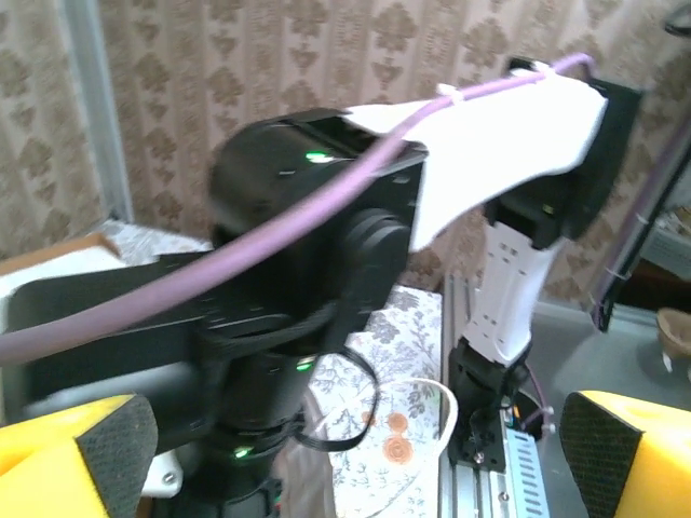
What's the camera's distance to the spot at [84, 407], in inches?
3.3
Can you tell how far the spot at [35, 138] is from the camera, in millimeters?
706
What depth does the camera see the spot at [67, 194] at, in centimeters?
80.4
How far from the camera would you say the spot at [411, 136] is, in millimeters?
173
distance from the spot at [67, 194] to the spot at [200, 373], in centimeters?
83.3
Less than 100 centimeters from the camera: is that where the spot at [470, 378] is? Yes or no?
yes
